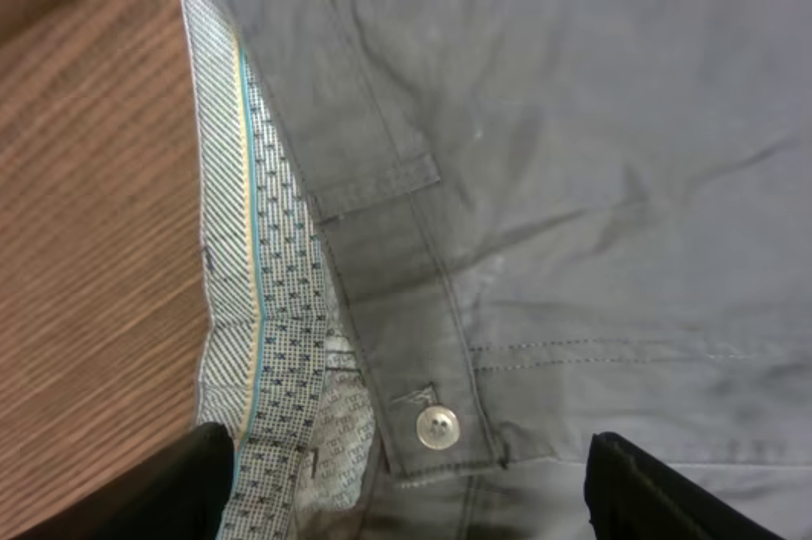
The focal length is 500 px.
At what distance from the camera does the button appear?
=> roughly 0.185m
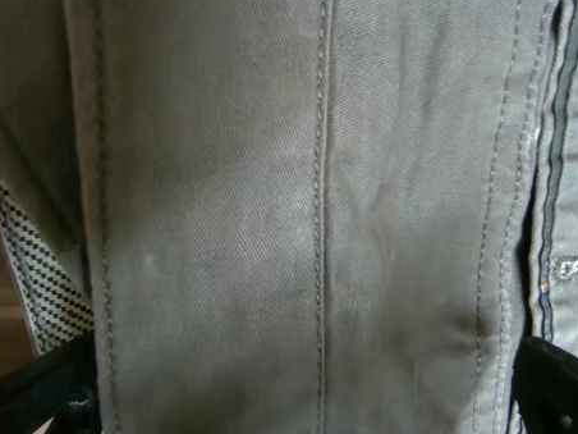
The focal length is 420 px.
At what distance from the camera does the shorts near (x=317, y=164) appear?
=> roughly 0.092m
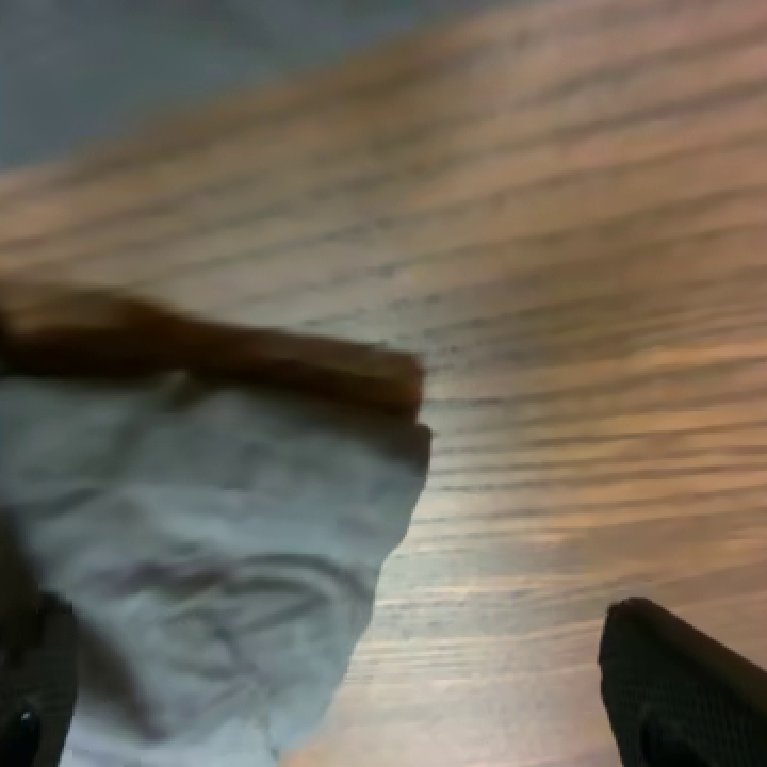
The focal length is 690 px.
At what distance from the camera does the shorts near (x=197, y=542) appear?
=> roughly 0.163m
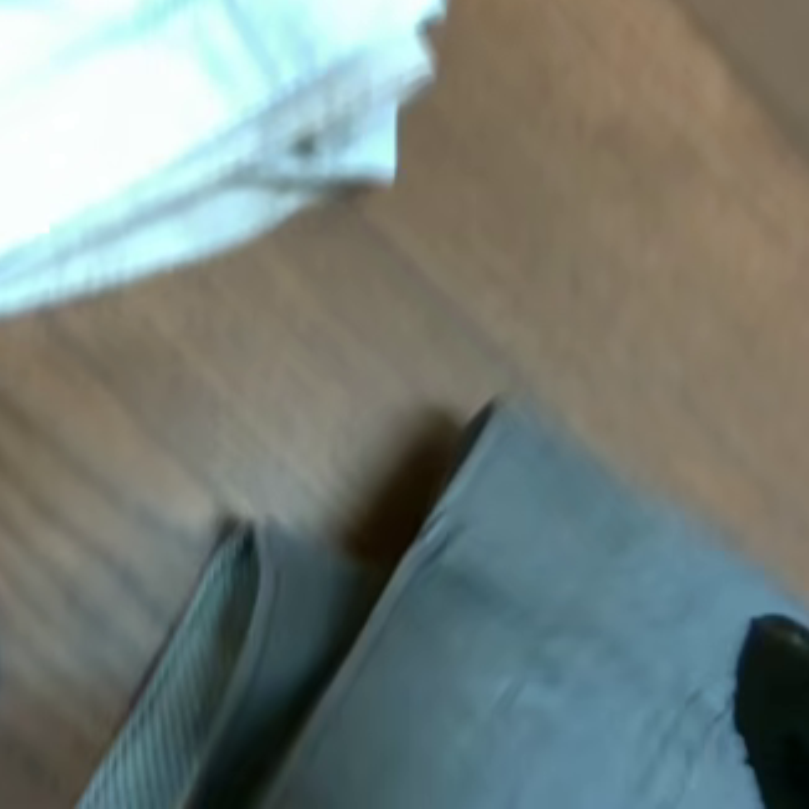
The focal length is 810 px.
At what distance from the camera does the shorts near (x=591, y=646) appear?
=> roughly 0.214m
